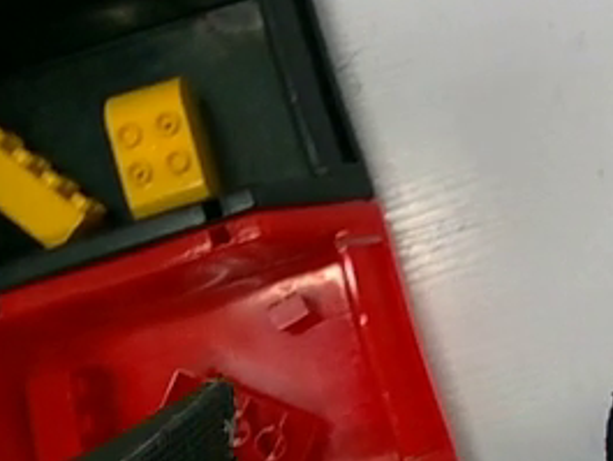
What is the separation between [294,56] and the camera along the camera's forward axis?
0.380m

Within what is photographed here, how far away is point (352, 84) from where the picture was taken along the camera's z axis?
41.6 centimetres

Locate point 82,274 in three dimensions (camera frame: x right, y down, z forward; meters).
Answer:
(-0.080, 0.016, 0.343)

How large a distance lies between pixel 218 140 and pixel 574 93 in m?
0.161

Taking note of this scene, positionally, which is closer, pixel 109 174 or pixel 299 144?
pixel 299 144

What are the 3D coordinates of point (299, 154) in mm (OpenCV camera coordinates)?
(-2, -30, 374)

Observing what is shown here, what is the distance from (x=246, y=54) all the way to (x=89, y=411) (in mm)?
170

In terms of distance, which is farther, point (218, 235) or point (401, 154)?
point (401, 154)

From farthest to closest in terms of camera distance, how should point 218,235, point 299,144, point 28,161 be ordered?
point 28,161, point 299,144, point 218,235

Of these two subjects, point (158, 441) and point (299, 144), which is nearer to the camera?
point (158, 441)

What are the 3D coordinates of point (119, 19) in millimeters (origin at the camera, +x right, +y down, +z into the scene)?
(-79, -90, 415)

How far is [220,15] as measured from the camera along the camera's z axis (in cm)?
42.6

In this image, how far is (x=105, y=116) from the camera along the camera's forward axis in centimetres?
38.9

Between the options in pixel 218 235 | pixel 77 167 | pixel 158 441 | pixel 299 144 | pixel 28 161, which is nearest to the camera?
pixel 158 441

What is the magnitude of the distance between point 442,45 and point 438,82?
0.056 feet

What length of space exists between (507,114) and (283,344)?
143 millimetres

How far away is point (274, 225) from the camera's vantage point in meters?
0.337

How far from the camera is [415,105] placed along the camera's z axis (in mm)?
410

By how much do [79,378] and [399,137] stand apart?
0.563ft

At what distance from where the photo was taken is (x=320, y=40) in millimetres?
387

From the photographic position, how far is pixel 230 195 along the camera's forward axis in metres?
0.338

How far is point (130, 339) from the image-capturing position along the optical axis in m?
0.412
